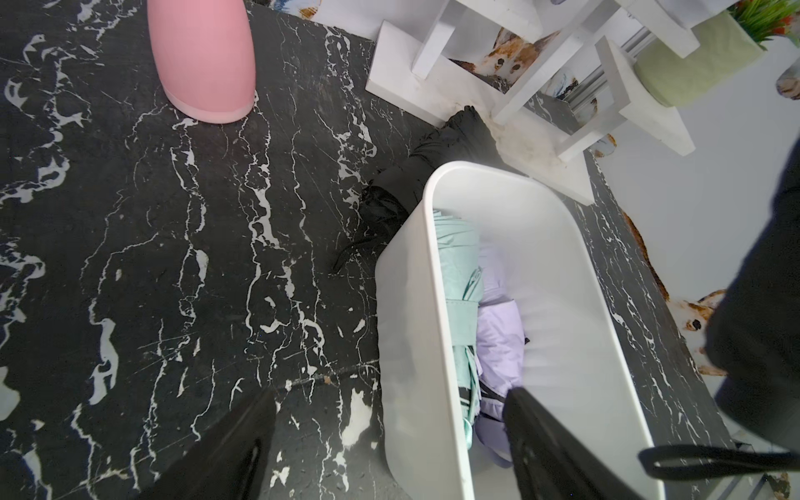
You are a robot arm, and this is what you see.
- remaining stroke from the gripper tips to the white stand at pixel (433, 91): 42 cm
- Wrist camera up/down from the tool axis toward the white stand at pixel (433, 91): up
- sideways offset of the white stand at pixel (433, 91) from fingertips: right: 6 cm
